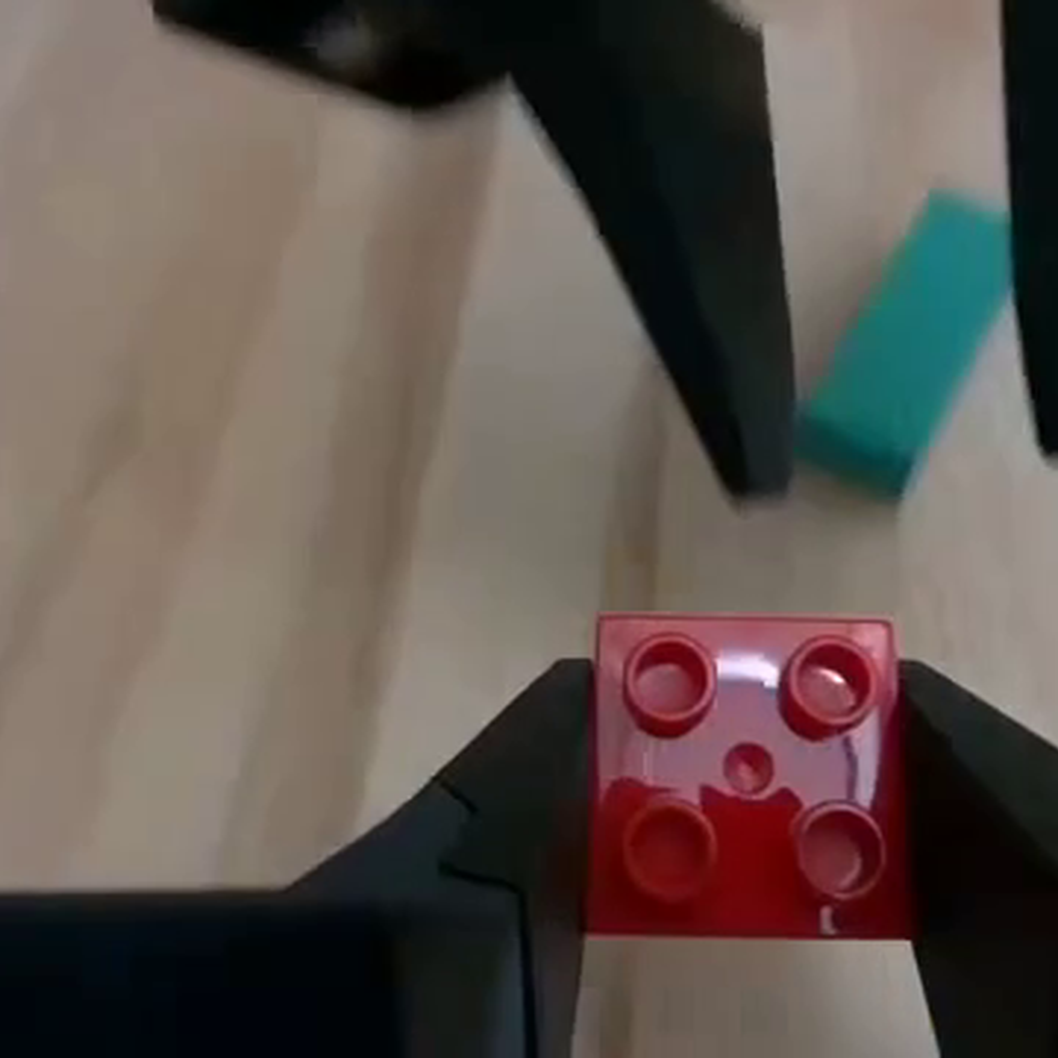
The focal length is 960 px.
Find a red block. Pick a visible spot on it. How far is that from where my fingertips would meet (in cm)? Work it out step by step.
Where the fingertips would meet: pixel (742, 697), depth ≈ 10.9 cm
Red block: pixel (747, 839), depth ≈ 9.1 cm
Forward = object depth − fingertip depth = 9.1 − 10.9 = -1.8 cm
Right of the fingertips ≈ -0.1 cm
Down from the fingertips ≈ 1.1 cm
Total distance = √(forward² + right² + down²) = √((-1.8)² + (-0.1)² + 1.1²) = 2.1 cm
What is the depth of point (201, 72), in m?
0.267
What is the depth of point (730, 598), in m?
0.176
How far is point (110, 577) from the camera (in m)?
0.183
